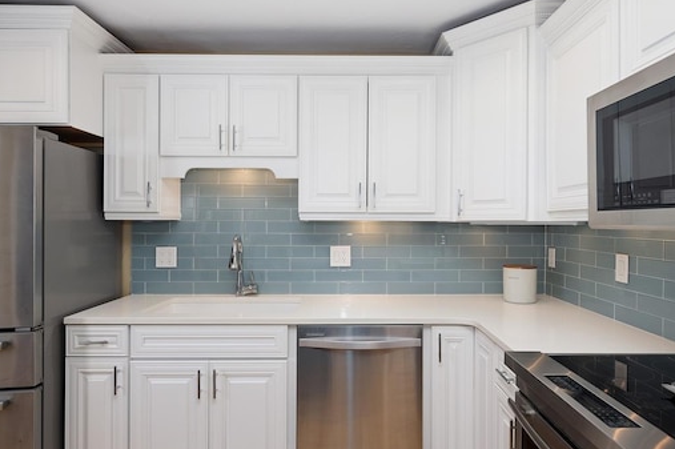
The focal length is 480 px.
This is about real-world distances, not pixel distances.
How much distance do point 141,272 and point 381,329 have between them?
155 centimetres

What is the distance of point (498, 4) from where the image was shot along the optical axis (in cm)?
228

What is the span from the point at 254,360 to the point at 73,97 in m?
1.52

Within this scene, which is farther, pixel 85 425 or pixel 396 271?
pixel 396 271

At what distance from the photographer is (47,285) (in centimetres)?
215

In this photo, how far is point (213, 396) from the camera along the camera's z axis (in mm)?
2231

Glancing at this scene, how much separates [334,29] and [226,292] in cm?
160

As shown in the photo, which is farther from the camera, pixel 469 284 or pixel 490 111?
pixel 469 284

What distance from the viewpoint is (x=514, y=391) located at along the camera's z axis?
5.19 ft

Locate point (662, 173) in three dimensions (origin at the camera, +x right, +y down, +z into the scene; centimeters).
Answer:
(78, -12, 110)

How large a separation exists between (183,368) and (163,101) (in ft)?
4.53

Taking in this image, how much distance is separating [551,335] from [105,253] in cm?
226

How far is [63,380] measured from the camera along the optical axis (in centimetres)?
226

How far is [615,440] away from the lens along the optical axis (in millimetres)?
850

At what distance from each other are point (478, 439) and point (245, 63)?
2191 mm

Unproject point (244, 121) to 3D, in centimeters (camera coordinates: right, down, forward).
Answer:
(-49, -54, 261)

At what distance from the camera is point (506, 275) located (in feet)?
8.31

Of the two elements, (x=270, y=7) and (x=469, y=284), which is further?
(x=469, y=284)

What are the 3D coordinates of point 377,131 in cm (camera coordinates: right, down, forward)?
(22, -49, 255)

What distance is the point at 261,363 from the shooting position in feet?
7.32

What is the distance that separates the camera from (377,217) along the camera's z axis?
2.58 metres
